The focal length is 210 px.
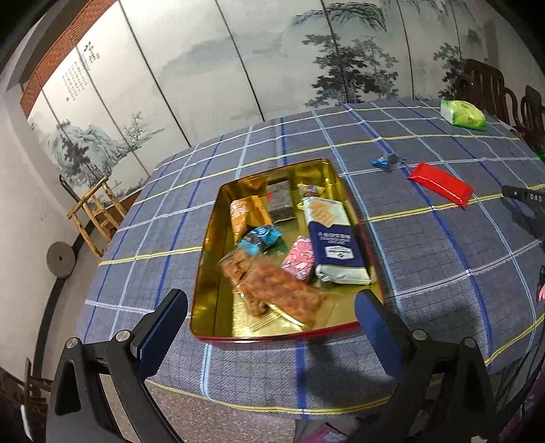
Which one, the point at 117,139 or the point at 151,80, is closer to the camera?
the point at 151,80

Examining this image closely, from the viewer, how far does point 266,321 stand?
209mm

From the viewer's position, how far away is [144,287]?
29.6cm

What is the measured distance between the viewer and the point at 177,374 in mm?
186

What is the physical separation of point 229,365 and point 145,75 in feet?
4.611

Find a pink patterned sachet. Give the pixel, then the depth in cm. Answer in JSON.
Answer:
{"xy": [300, 257], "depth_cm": 21.9}

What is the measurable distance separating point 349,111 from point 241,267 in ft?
1.834

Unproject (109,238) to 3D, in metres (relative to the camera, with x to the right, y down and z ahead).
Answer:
(-1.083, 0.045, 1.100)

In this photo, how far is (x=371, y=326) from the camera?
85mm

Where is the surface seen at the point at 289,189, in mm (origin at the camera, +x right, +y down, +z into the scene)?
(26, -62, 298)

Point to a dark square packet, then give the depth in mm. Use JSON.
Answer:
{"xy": [280, 201], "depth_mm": 288}

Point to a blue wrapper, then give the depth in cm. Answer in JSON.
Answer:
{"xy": [262, 237], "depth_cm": 25.9}

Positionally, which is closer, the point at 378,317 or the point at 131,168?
the point at 378,317

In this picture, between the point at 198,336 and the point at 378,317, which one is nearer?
the point at 378,317

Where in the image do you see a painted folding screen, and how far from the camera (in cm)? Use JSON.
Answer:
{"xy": [238, 61], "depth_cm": 81.7}

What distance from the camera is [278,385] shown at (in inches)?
6.27

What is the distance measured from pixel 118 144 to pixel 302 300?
167.3 cm

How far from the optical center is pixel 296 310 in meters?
0.184

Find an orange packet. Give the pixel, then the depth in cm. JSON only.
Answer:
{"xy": [240, 215], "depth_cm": 28.0}

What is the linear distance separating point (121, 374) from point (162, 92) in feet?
4.438

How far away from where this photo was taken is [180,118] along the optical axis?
3.440 feet

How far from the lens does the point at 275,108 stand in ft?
3.379
